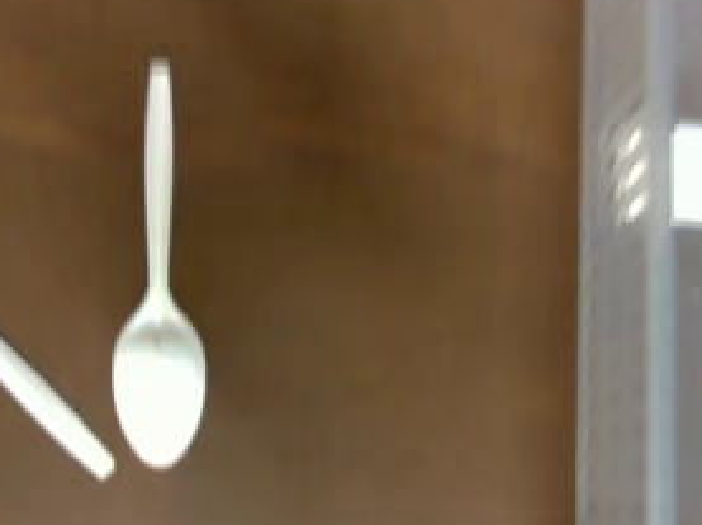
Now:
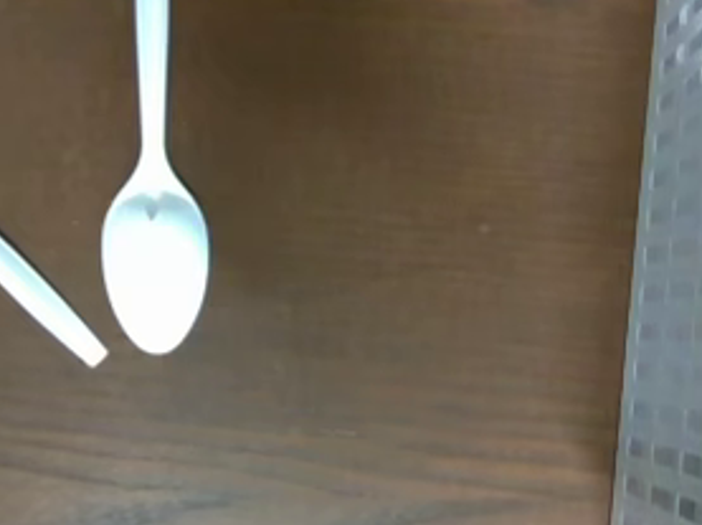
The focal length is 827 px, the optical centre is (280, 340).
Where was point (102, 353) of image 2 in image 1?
[111, 467]
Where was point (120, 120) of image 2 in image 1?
[130, 265]
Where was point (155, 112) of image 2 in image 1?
[160, 259]
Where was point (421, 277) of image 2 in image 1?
[394, 395]
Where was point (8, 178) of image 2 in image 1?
[33, 313]
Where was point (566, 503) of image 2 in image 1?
out of view
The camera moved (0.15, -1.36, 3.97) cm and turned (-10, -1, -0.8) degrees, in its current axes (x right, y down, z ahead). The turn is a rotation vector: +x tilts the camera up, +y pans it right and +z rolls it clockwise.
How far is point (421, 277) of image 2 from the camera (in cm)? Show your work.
Same point in image 1: (394, 395)
Lens distortion: small
Without the rotation = (394, 395) rotated by (10, 1, 0.8) degrees = (409, 252)
Parallax in y = 252 − 277 = -25 px
Pixels from centre = 252 − 340 = -88 px
Depth = (focal length × move down − pixels from centre × move ahead) ÷ parallax = (827 × (-1.36) − (-88) × 3.97) ÷ (-25) = (-1124.72 − (-349.36)) ÷ (-25) = -775.36 ÷ (-25) = 31.0 cm
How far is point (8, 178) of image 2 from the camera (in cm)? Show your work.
Same point in image 1: (33, 313)
Lens distortion: small
Without the rotation = (33, 313) rotated by (10, 1, 0.8) degrees = (45, 163)
Parallax in x = 45 − 8 = 37 px
Pixels from centre = 45 − 280 = -235 px
Depth = (focal length × move right − pixels from centre × move ahead) ÷ parallax = (827 × 0.15 − (-235) × 3.97) ÷ 37 = (124.05 − (-932.95)) ÷ 37 = 1057 ÷ 37 = 28.6 cm
